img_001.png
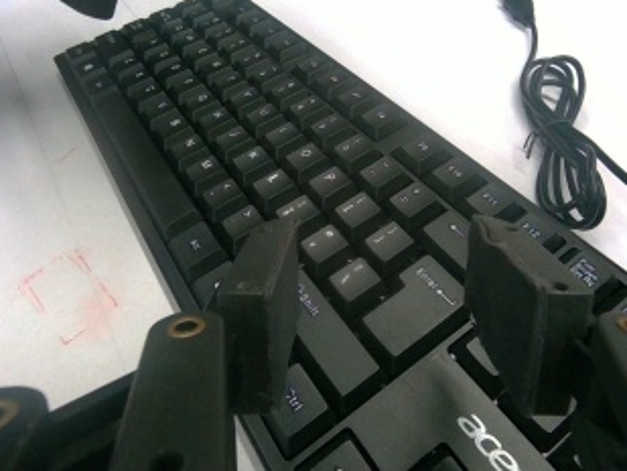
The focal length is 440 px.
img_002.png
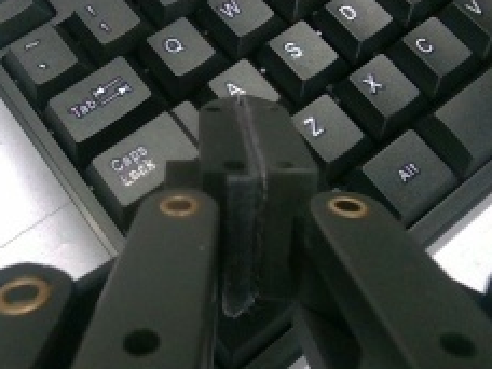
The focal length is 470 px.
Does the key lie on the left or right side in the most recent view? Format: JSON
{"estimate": "left"}
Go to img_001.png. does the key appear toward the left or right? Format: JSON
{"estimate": "right"}
